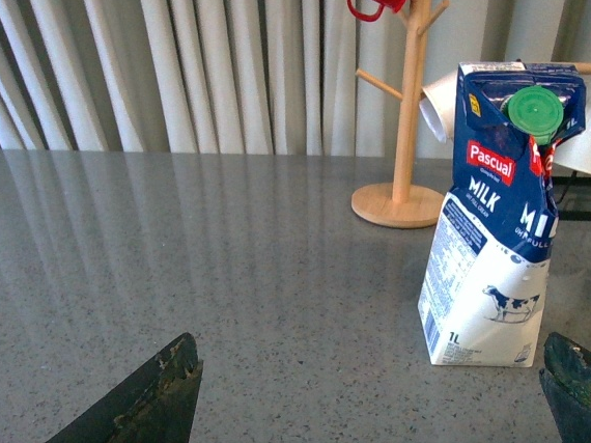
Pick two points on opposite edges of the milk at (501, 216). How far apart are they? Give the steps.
True span ≈ 19.6 cm
Edges: (476, 365), (527, 64)
Span in pixels = √((527 − 476)² + (365 − 64)²) = 305 px
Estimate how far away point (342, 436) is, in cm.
24.5
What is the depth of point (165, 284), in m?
0.383
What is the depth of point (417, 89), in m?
0.454
